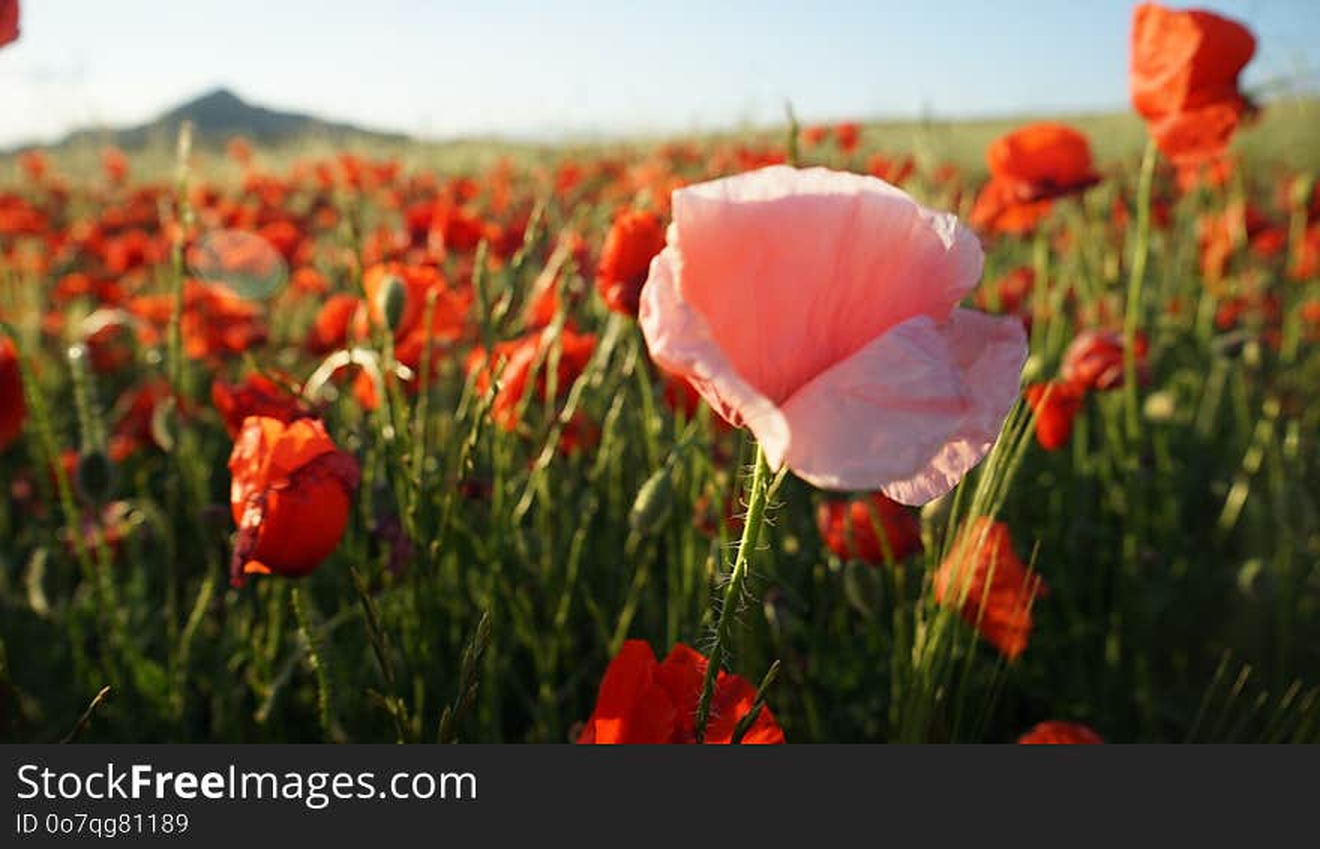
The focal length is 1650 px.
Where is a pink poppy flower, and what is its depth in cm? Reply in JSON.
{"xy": [834, 327], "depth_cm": 32.3}
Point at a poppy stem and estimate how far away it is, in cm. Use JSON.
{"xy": [1136, 293], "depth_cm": 66.6}
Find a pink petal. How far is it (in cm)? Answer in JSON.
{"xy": [810, 267], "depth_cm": 31.6}
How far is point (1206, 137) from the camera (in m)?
0.64
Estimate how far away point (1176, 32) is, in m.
0.62
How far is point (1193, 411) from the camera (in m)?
0.93
